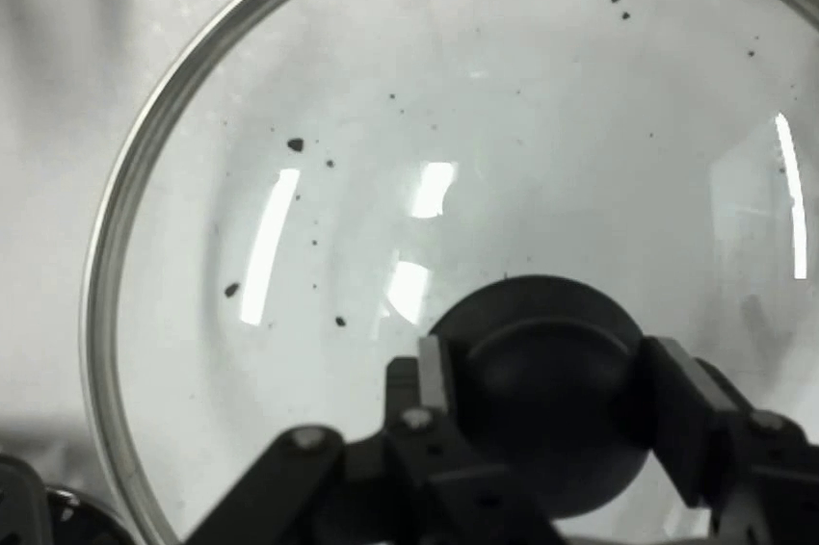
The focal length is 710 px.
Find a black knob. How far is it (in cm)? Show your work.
Position in the image: (546, 407)
Endpoints: (521, 277), (586, 511)
Span in the image = √((586 − 521)² + (511 − 277)²) = 243 px
True span ≈ 5.6 cm
Depth = focal length × true span / span in the image = 710 × 5.6 / 243 = 16.4 cm
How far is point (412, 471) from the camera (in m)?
0.110
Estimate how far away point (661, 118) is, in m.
0.271
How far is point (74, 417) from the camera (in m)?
0.294
